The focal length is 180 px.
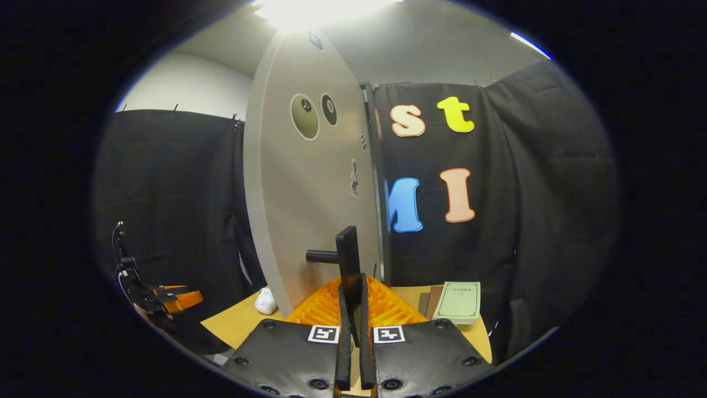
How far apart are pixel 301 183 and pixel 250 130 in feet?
0.187

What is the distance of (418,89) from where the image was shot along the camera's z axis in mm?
835

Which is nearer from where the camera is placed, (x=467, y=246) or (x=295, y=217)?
(x=295, y=217)

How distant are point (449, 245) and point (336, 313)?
0.929 metres

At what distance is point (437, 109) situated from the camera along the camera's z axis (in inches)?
32.15

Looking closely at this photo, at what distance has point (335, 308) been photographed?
0.279 ft

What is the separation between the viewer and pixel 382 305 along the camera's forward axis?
0.284 feet

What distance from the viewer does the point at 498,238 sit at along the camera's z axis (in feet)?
2.260

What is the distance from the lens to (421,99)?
0.833 m

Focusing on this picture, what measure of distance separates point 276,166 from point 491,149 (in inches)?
41.81

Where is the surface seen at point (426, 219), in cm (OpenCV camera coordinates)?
(37.0, 9.3, 85.1)

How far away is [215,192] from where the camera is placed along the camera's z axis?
0.645m

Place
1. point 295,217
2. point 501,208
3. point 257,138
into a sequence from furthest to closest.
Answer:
point 501,208 > point 295,217 > point 257,138

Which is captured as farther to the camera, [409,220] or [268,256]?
[409,220]

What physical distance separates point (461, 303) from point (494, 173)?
0.741 meters

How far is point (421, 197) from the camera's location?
2.799 feet

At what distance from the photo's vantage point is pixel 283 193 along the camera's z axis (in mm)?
105

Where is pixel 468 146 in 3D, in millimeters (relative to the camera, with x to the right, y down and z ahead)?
(622, -350, 780)

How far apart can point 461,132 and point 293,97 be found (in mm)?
1000

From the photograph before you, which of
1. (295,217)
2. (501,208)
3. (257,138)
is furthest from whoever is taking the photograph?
(501,208)

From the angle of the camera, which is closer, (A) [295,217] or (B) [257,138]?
(B) [257,138]

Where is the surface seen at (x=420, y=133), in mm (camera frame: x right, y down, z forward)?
(354, -426, 843)
